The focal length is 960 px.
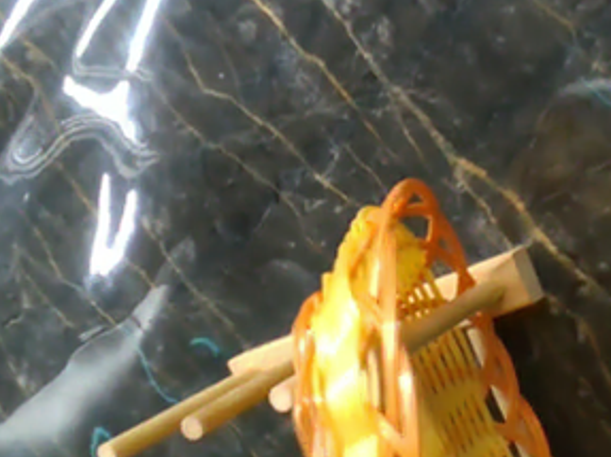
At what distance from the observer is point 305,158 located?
0.418m

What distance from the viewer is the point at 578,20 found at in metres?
0.337

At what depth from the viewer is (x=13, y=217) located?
1.750 feet

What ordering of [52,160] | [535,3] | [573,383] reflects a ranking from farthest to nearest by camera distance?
[52,160], [573,383], [535,3]

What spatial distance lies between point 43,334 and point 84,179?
0.099 m

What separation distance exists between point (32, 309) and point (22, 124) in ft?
0.332

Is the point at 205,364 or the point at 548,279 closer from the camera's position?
the point at 548,279

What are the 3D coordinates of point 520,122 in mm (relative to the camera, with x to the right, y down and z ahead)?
(81, -40, 358)

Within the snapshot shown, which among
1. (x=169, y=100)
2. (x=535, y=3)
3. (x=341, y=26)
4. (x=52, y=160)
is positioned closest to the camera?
(x=535, y=3)

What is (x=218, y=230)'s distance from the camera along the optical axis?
0.455 meters

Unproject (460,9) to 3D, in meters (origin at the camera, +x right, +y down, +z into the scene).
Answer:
(0.059, -0.083, 0.362)

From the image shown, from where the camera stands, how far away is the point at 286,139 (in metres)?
0.421

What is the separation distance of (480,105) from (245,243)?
0.446 feet

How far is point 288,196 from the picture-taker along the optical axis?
1.404 feet

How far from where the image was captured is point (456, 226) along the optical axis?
1.257 ft

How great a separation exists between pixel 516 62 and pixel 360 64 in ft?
0.222

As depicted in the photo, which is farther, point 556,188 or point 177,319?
point 177,319

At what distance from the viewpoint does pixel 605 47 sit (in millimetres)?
334

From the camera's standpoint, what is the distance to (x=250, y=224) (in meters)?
0.444

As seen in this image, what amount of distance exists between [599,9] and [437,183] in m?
0.094

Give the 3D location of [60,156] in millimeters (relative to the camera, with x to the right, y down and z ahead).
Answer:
(-121, -36, 502)

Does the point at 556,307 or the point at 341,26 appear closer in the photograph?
the point at 556,307

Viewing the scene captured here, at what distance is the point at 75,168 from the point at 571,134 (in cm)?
26.0
